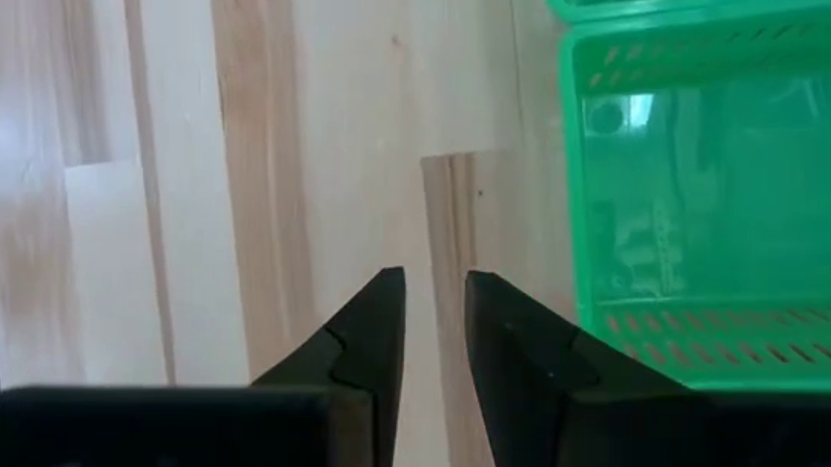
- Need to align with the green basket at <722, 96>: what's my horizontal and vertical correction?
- Adjust 11.9 centimetres to the right and 2.6 centimetres up.
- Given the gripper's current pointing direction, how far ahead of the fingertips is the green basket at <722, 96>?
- 9.8 centimetres from the fingertips.
